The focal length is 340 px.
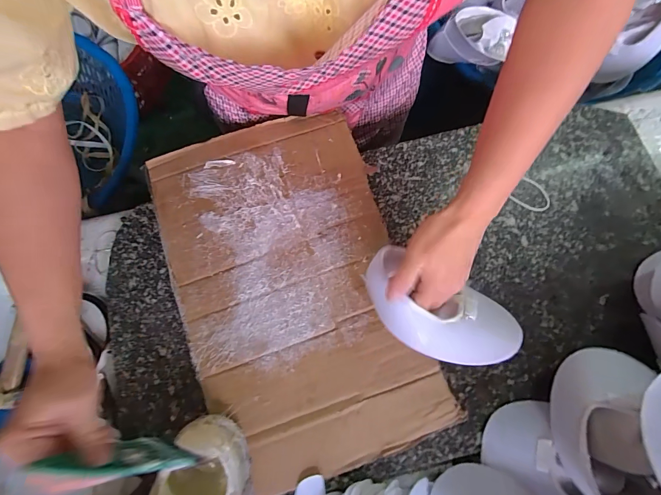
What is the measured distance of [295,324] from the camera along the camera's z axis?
15.57 inches

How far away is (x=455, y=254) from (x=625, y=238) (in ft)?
0.987

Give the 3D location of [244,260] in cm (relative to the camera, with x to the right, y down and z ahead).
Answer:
(-10.8, 1.6, 41.1)

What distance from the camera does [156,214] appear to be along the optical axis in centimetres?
42.9

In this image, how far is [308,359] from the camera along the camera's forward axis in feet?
1.277

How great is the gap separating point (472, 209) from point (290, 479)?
0.333 meters

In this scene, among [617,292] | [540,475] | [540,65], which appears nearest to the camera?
[540,65]

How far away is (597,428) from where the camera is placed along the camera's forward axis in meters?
0.337

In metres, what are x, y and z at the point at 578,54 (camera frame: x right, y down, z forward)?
(0.174, -0.136, 0.247)

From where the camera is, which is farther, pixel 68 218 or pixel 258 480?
pixel 258 480

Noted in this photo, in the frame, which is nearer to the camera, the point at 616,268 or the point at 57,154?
the point at 57,154

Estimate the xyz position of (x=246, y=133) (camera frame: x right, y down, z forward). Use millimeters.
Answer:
(-119, -158, 459)

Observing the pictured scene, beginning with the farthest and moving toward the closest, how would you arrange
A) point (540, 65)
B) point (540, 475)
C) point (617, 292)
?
point (617, 292) → point (540, 475) → point (540, 65)

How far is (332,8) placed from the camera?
0.726 ft

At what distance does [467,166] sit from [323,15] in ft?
0.987

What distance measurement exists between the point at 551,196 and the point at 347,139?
0.277m

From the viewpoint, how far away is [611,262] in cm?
43.7

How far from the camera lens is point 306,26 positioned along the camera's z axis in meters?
0.238

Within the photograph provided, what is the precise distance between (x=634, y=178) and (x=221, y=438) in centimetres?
59.4

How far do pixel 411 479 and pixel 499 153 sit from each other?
363mm

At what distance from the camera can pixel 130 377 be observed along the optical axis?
385 mm

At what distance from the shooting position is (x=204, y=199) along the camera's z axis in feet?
1.413

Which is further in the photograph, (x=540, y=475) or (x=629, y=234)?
(x=629, y=234)
